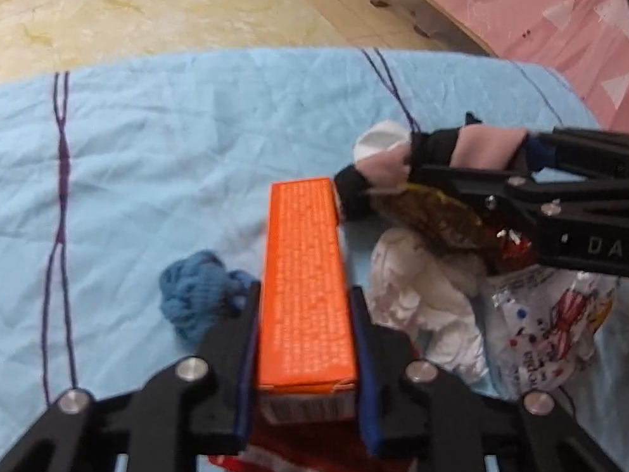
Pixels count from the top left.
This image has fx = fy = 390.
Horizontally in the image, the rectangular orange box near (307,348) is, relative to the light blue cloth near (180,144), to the right.
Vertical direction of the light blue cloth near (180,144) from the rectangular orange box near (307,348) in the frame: up
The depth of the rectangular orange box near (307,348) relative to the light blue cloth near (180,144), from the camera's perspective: closer.
